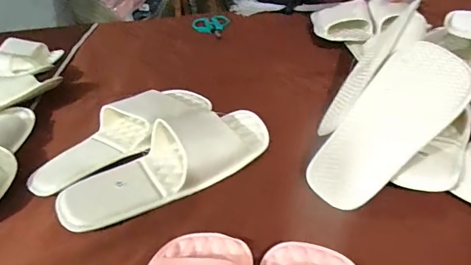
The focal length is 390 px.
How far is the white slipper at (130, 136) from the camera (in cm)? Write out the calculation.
Edge pixels: (26, 186), (208, 100)
True size parallel to the image plane ≈ 28.0 cm
Size in pixels = √((208 − 26)² + (186 − 100)²) = 201 px
Distance from the camera = focal length × true size / size in pixels = 390 × 28.0 / 201 = 54.3 cm
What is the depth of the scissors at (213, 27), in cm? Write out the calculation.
Edge pixels: (195, 19), (225, 28)
True size parallel to the image plane ≈ 7.4 cm
Size in pixels = √((225 − 195)² + (28 − 19)²) = 31 px
Distance from the camera = focal length × true size / size in pixels = 390 × 7.4 / 31 = 93.1 cm
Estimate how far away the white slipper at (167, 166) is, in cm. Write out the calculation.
Edge pixels: (55, 204), (264, 123)
True size parallel to the image plane ≈ 27.6 cm
Size in pixels = √((264 − 55)² + (204 − 123)²) = 224 px
Distance from the camera = focal length × true size / size in pixels = 390 × 27.6 / 224 = 48.1 cm
